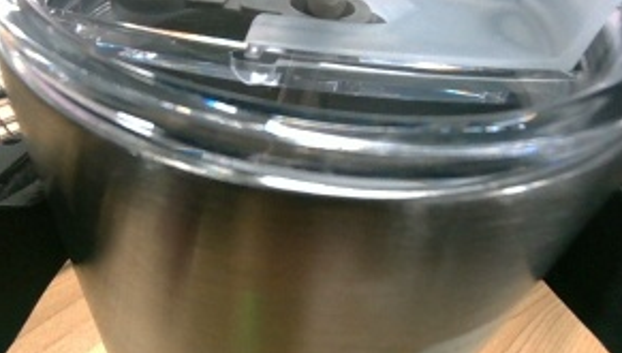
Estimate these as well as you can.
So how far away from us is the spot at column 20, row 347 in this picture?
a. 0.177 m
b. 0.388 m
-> a. 0.177 m
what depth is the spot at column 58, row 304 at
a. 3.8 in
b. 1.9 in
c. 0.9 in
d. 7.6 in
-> d. 7.6 in
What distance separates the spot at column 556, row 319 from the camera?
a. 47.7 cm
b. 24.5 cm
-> b. 24.5 cm
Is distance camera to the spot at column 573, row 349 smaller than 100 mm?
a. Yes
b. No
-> b. No
